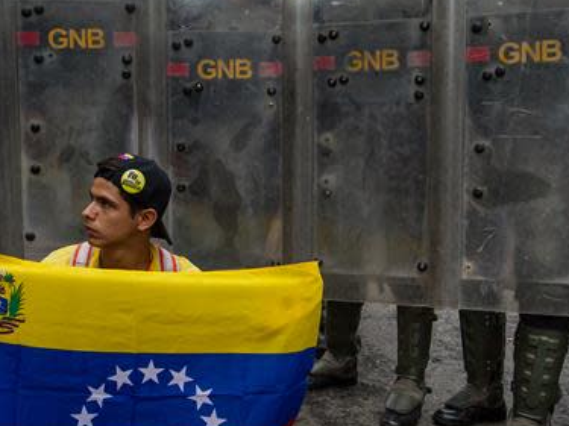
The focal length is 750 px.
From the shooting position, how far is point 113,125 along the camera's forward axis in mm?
3830

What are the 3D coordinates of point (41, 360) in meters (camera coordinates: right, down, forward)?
(-0.82, 0.50, 2.53)

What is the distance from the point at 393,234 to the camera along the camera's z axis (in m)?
3.76

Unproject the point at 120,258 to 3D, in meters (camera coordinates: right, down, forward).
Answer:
(-0.63, 0.17, 2.87)

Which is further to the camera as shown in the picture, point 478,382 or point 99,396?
point 478,382

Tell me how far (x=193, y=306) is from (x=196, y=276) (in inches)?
4.2

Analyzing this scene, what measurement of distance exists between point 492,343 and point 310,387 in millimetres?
1088

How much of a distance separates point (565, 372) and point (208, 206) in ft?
8.69

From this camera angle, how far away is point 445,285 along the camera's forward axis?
3670mm

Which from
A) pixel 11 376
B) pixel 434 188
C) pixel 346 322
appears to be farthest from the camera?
pixel 346 322

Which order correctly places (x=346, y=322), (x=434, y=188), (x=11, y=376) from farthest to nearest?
(x=346, y=322), (x=434, y=188), (x=11, y=376)

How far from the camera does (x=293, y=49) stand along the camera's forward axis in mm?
3806

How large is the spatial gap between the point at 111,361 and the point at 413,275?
1720mm

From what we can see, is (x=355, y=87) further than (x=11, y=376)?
Yes

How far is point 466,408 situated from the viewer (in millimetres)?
3929

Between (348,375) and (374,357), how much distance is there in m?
0.75

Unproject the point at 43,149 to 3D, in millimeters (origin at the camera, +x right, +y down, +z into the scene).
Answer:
(-1232, -326, 3792)

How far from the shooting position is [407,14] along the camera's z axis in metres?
3.64

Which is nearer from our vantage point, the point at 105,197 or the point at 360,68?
the point at 105,197

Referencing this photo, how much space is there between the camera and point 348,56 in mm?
3733

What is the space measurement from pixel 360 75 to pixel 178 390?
188cm

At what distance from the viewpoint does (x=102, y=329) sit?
253cm

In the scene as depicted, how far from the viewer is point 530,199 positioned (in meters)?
3.51
